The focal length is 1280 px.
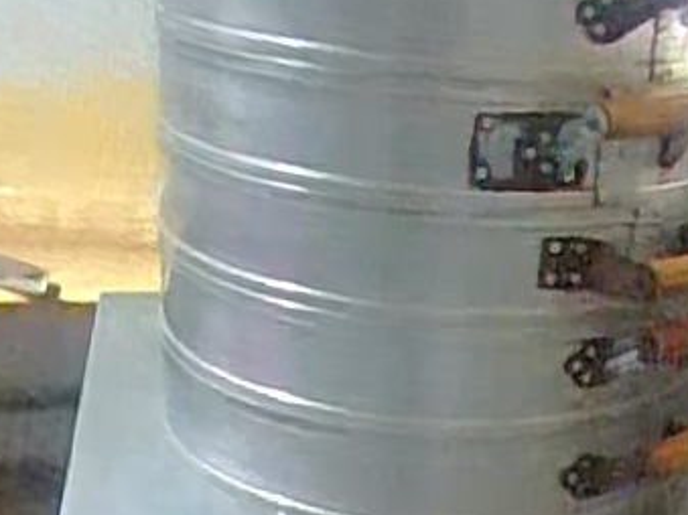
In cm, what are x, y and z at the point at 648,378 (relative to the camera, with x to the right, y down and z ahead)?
(24.7, 9.8, 101.5)

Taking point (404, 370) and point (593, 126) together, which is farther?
point (404, 370)

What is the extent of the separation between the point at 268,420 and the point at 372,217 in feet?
0.716

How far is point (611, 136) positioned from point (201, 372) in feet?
1.408

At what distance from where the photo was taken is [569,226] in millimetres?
986

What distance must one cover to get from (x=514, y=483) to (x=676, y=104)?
1.121ft

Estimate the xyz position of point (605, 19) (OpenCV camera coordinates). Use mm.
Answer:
(203, -185, 983)

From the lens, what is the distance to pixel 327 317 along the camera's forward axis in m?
1.025

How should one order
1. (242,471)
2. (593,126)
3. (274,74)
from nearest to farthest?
(593,126), (274,74), (242,471)

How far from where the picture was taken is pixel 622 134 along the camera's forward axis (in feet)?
3.095

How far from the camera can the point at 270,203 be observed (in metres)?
1.048

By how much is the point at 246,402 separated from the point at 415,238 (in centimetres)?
22.9

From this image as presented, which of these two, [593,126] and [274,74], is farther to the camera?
[274,74]

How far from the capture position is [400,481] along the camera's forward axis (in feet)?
3.489

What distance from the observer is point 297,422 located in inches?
42.07

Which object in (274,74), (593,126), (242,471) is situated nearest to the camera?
(593,126)

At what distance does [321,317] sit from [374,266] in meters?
0.059

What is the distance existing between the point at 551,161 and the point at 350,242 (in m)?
0.173

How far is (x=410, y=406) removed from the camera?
3.402 ft

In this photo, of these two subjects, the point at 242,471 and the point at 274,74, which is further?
the point at 242,471

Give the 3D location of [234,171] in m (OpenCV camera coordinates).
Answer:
(-0.087, -0.069, 1.058)

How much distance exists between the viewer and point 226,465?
113.9 cm

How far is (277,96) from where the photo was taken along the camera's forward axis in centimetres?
103.2
